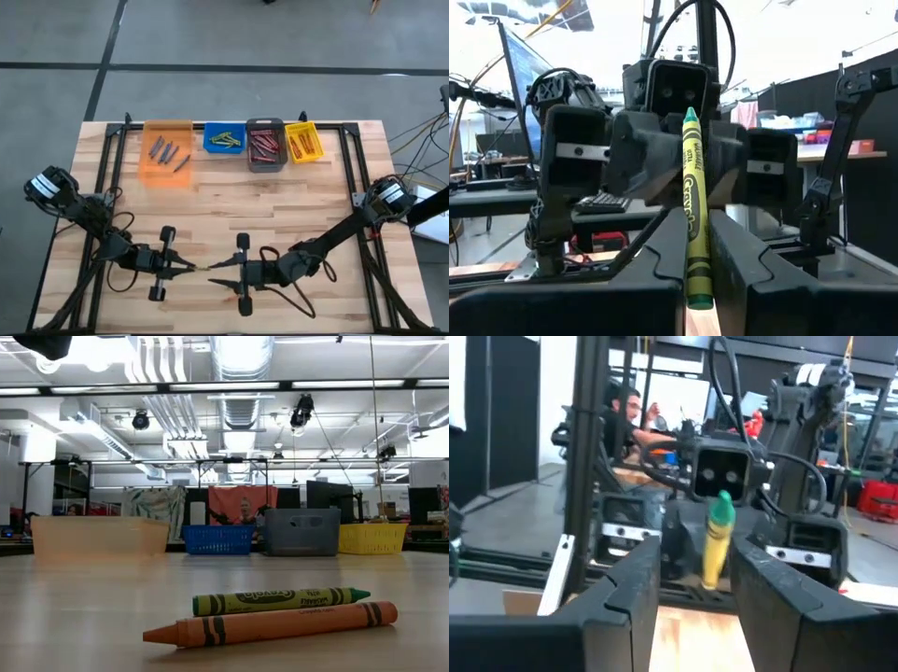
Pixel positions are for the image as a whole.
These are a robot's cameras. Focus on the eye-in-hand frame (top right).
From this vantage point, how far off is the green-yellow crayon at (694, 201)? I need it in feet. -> 0.4
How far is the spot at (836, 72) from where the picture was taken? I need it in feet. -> 8.9
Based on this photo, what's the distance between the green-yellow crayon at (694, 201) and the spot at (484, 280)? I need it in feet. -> 2.3
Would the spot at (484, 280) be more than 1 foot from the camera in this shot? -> Yes.
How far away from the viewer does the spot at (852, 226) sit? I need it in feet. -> 9.0
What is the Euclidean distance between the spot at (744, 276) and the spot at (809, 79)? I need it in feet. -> 11.3
